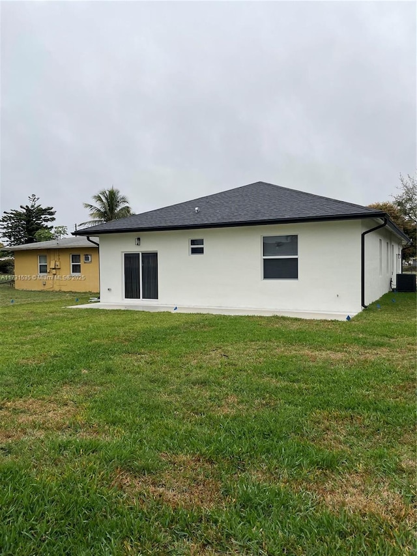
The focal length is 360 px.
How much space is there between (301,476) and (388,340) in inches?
179

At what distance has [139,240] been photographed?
12.2 m

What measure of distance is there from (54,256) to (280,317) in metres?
16.4

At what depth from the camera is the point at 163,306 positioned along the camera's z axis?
1175 centimetres

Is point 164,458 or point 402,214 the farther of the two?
point 402,214

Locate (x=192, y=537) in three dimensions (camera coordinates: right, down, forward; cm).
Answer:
(-8, 130, 180)

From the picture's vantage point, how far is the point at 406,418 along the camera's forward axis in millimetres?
3039

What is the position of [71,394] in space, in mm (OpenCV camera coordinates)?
(-1426, 1218, 3730)

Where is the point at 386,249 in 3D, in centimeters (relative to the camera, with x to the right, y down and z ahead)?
(750, -118, 1509)

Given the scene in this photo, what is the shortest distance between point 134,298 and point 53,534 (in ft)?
35.7

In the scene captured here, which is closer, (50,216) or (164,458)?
(164,458)

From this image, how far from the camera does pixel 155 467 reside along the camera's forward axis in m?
2.39

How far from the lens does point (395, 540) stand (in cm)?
175

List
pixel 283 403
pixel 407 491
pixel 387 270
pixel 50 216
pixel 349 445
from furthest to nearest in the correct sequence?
pixel 50 216
pixel 387 270
pixel 283 403
pixel 349 445
pixel 407 491

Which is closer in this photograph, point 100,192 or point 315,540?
point 315,540

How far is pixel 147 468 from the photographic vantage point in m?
2.38

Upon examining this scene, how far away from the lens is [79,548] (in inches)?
67.4

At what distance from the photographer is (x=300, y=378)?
4.15 metres

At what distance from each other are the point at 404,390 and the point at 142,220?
34.9 feet

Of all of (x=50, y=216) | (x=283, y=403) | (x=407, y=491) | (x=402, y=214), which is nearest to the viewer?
(x=407, y=491)

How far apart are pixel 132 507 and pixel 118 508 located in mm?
75

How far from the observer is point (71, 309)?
11.1 meters

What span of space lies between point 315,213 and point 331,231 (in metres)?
0.68
